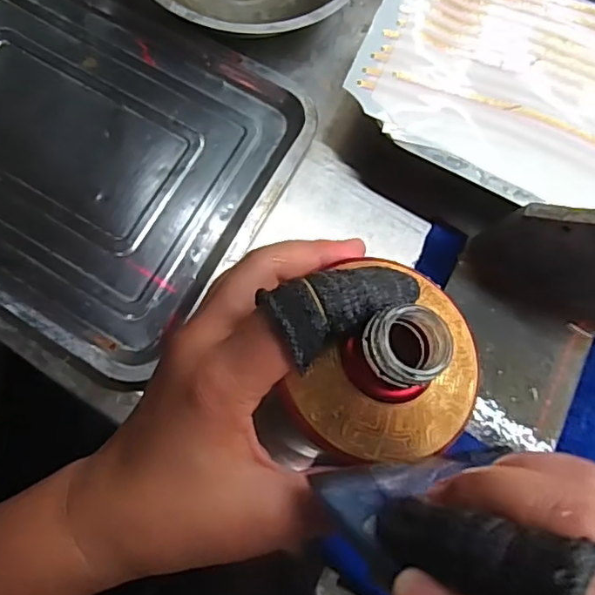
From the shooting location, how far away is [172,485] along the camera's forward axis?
0.20m

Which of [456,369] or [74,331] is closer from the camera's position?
[456,369]

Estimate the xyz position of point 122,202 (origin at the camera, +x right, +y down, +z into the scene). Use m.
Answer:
(-0.130, -0.071, 0.386)

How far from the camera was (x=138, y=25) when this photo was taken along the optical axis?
0.41m

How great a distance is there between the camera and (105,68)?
402 millimetres

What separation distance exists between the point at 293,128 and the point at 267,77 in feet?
0.16

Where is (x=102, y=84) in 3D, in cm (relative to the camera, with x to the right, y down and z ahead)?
(-15.6, -17.1, 40.0)

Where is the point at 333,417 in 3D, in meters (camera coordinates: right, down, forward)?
(0.011, 0.041, 0.214)

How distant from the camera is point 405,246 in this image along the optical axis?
422mm

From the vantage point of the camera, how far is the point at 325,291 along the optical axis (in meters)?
0.20

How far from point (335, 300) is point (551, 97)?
309 mm

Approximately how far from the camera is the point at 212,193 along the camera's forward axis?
15.78 inches

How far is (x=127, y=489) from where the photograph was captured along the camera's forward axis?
21.2 centimetres

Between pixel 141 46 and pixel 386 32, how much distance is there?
7.61 inches

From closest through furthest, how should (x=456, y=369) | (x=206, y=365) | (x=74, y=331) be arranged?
(x=206, y=365) < (x=456, y=369) < (x=74, y=331)

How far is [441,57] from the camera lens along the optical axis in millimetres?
396

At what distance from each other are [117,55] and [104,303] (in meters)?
0.21

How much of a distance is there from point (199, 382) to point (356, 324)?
5.8 cm

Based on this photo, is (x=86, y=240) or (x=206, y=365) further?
(x=86, y=240)

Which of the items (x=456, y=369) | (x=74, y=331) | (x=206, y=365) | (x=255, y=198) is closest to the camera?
(x=206, y=365)

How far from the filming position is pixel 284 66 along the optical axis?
0.43 m

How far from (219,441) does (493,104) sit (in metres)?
0.32
